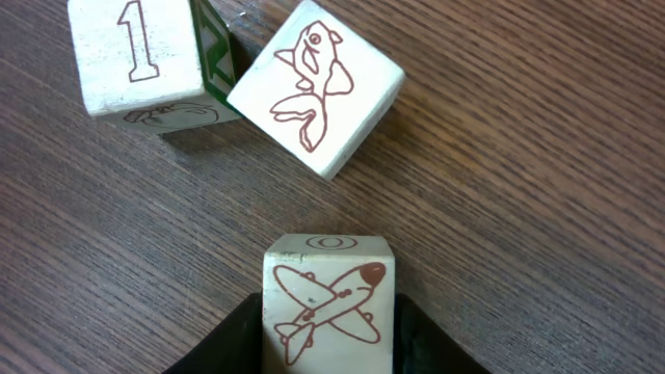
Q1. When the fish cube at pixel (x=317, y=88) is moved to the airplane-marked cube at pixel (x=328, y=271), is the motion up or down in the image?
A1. down

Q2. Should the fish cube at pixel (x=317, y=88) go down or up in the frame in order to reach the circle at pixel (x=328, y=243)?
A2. down

